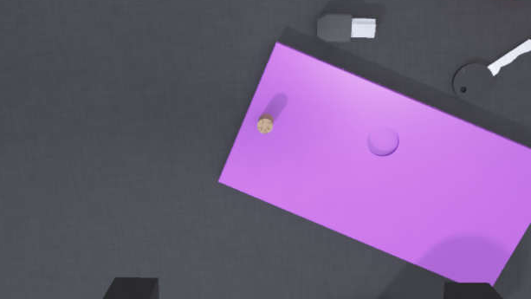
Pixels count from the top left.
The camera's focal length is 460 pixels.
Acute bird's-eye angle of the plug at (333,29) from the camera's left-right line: 1°
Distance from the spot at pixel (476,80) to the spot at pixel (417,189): 8.1 cm
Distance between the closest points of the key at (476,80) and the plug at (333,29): 6.0 cm
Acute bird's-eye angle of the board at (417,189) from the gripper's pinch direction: 22°
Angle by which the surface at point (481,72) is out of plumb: 90°
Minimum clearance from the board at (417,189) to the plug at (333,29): 1.2 cm
